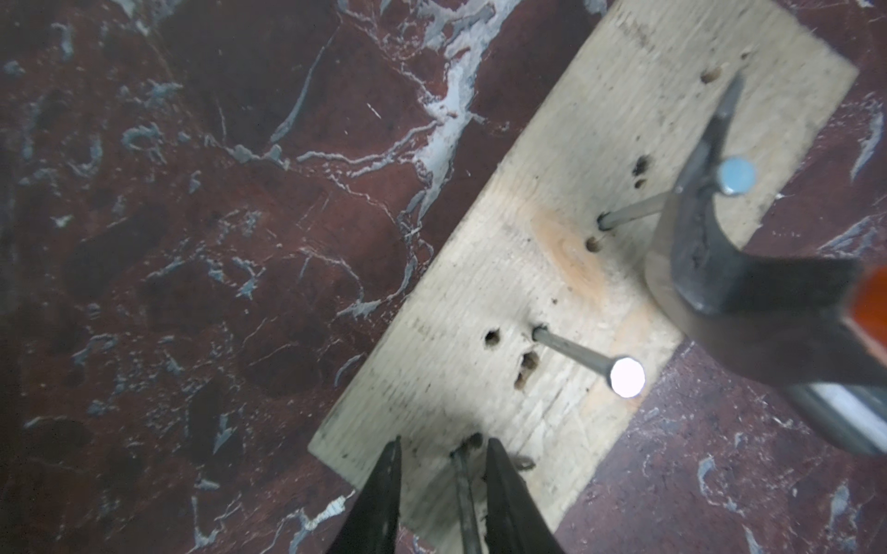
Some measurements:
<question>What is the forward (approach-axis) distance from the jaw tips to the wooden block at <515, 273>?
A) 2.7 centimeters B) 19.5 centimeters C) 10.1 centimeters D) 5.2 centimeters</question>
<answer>A)</answer>
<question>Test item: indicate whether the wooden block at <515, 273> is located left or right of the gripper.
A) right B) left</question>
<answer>A)</answer>
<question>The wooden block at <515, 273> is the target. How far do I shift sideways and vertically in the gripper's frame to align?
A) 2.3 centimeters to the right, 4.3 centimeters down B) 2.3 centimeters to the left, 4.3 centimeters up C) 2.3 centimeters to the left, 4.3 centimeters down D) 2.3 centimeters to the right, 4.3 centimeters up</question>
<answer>D)</answer>
